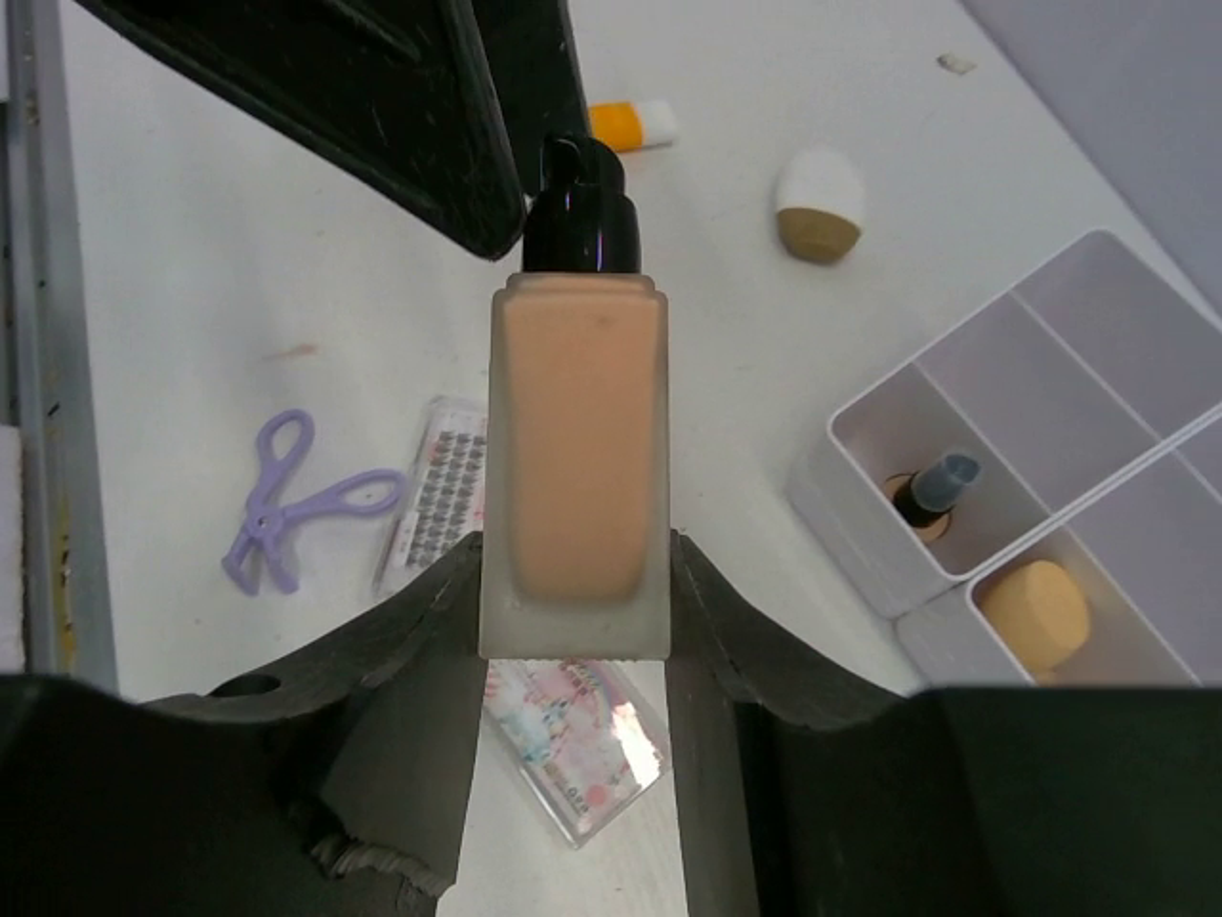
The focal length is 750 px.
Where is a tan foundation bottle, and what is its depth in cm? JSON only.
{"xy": [579, 449], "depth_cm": 12.4}
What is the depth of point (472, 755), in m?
0.123
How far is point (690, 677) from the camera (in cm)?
9.8
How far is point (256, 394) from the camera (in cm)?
40.5
